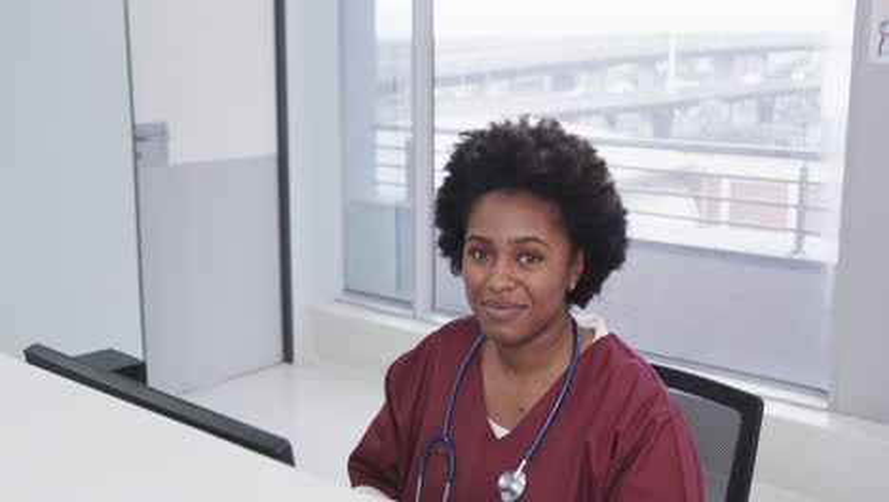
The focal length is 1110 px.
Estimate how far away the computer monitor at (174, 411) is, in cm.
80.2
